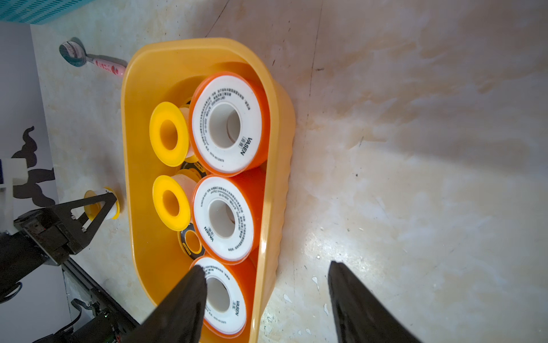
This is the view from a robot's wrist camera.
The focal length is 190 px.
<question>Is the storage box @ (130, 154) found on the right side of the jaws from the camera's view? Yes or no?</question>
<answer>No.</answer>
<question>Looking at the wrist feed, should the fingers be moved up or down to point at the storage box @ (130, 154)?</question>
<answer>Nudge it up.</answer>
<question>Estimate how much forward motion is left before the fingertips draw even with the storage box @ (130, 154).</question>
<answer>11.6cm forward.</answer>
